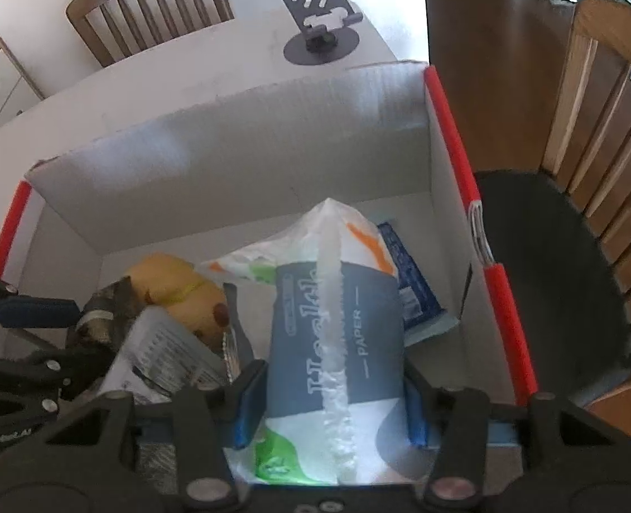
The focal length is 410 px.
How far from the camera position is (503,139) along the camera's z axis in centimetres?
124.5

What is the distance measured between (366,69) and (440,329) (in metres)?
0.14

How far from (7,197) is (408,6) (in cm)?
119.0

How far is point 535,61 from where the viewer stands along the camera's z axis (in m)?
1.42

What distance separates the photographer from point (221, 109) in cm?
21.8

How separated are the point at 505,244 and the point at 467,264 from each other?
18.28 inches

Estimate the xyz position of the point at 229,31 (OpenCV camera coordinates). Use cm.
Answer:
(-11.4, -29.3, 47.8)

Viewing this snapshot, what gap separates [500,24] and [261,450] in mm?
2067

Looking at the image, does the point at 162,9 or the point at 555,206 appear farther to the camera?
the point at 162,9

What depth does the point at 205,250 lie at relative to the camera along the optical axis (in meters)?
0.30

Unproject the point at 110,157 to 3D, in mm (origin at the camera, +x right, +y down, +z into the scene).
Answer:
(-132, -64, 238)

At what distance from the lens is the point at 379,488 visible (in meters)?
0.06

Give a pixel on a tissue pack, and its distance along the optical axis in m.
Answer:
(337, 332), 0.109 m

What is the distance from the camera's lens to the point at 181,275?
0.24 metres

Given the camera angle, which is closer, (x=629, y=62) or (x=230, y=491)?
(x=230, y=491)

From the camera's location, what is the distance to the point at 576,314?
506 millimetres

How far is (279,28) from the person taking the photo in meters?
0.45
